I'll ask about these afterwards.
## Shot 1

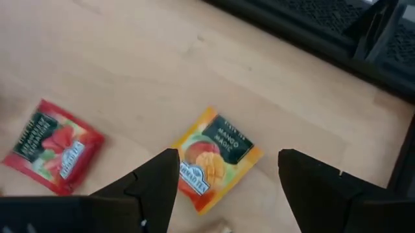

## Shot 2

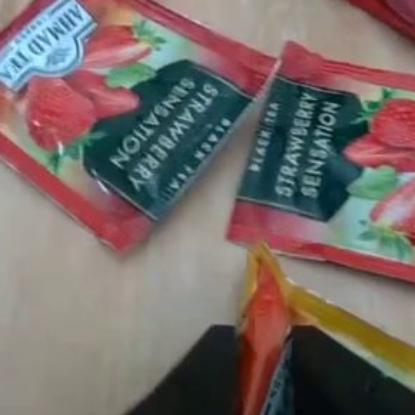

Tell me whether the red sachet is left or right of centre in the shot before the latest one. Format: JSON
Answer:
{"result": "left"}
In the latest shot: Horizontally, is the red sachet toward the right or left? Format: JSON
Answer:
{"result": "right"}
